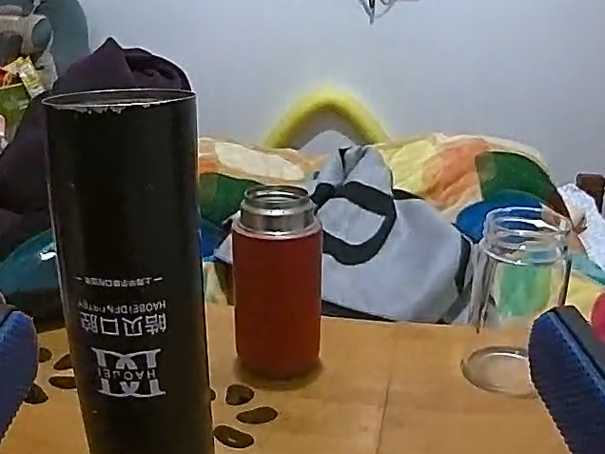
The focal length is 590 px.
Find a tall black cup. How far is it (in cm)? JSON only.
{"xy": [119, 149], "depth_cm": 20.6}
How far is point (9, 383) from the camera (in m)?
0.095
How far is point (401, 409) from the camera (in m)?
0.347
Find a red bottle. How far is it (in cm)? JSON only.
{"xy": [278, 231], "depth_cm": 37.1}
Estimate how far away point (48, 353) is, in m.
0.408
